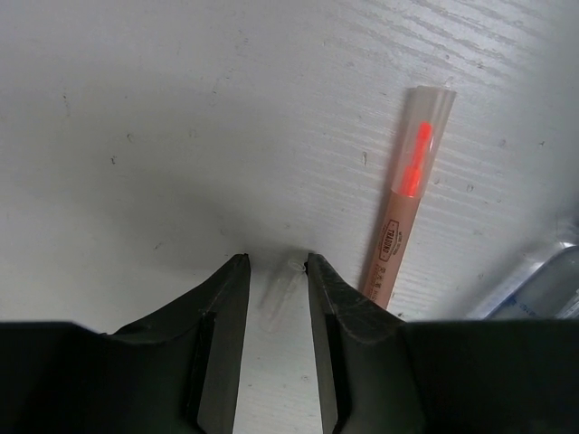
Checking the point at (247, 420) against the point at (486, 409), the farther from the camera turns out to be the point at (247, 420).
In camera coordinates, the point at (45, 48) has a depth of 4.8 inches.
In this image, the depth of the point at (166, 14) is roughly 4.6 inches.
The 3D distance between the point at (327, 275) and the point at (486, 409) comes to 3.3 inches.
The camera is separated from the point at (18, 69) by 4.9 inches.
